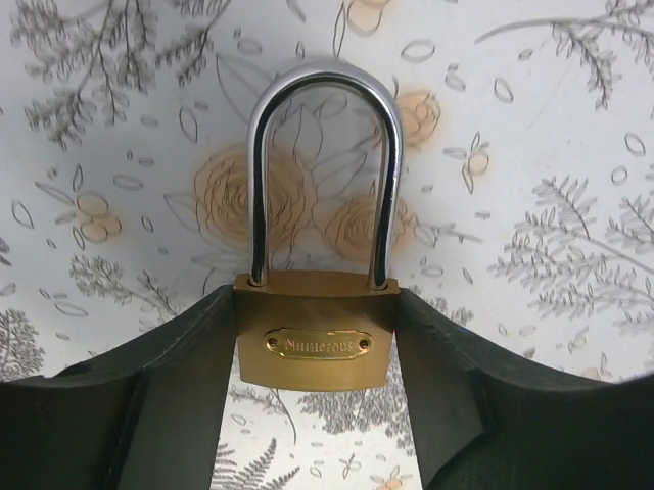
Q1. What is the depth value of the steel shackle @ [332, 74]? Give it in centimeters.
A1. 11 centimeters.

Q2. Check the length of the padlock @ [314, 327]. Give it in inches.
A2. 4 inches.

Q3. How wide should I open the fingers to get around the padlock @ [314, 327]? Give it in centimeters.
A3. 5 centimeters.

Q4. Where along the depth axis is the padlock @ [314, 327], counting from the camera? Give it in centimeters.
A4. 14 centimeters.

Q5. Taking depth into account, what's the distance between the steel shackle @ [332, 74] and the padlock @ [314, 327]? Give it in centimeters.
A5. 8 centimeters.

